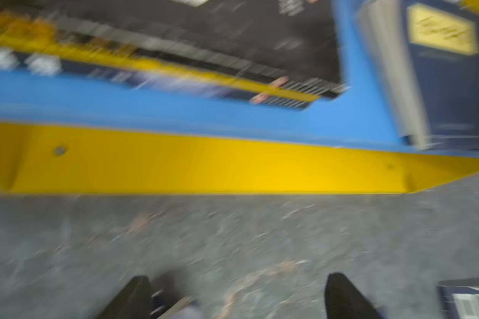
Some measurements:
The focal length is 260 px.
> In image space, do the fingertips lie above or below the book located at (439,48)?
below
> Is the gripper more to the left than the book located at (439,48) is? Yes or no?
yes
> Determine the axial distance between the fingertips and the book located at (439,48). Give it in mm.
169 mm
